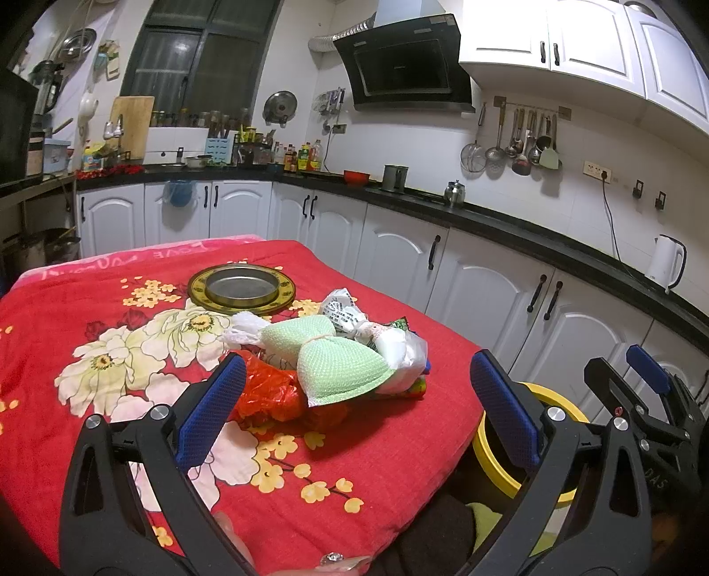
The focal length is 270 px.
(1) What distance separates the spot at pixel 368,184 from the camera in feet?
Solution: approximately 4.7 ft
(2) Say whether the spot at pixel 161,130 is located less than 3 ft from the camera that shot this.
Solution: no
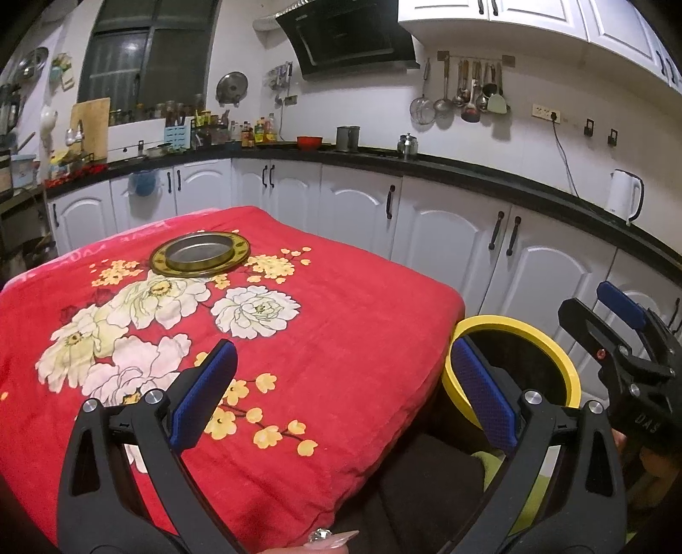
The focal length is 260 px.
(3) What distance separates the spot at pixel 472,248 from the camera in feet?
Solution: approximately 2.6 ft
(4) Say whether the spot at pixel 313,272 is located less than 2.8 ft from the camera that shot this.
Solution: yes
